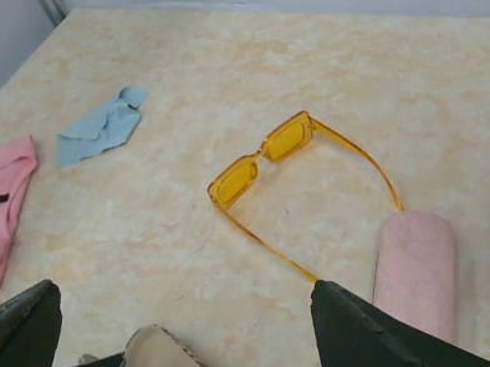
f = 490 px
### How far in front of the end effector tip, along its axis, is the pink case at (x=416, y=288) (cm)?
About 12.9 centimetres.

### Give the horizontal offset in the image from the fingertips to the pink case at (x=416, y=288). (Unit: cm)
Right by 17.6 centimetres.

